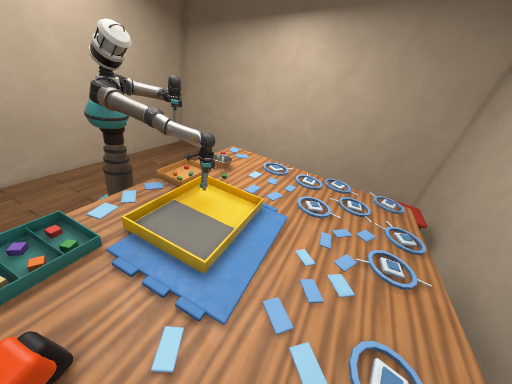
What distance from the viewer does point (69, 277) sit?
0.62 meters

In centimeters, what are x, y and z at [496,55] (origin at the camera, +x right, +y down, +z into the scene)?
(219.3, -124.5, 191.5)

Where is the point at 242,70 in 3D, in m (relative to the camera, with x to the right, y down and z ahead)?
(-0.186, -1.677, 2.898)

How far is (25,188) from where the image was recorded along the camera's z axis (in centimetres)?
197.0

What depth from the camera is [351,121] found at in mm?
2595

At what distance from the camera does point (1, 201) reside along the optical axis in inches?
70.05

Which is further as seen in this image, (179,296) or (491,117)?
(491,117)

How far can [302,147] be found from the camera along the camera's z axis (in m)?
2.97

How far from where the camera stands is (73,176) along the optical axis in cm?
227.5

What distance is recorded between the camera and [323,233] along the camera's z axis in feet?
3.41

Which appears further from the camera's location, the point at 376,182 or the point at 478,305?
the point at 376,182

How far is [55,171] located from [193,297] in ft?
8.51

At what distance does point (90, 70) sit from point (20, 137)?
0.92 meters

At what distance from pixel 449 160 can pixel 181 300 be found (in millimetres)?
2943

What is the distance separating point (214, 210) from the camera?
1002mm

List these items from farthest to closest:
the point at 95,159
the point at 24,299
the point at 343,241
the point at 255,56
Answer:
1. the point at 255,56
2. the point at 95,159
3. the point at 343,241
4. the point at 24,299

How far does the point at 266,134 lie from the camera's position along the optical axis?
10.217 ft

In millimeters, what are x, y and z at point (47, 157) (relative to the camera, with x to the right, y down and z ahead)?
(-2124, -351, 2139)

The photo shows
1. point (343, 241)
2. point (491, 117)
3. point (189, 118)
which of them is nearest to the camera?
point (343, 241)

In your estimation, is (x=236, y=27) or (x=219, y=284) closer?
(x=219, y=284)

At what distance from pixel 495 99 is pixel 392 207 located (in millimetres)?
1685

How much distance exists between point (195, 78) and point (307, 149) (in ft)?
6.68

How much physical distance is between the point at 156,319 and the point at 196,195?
605 millimetres
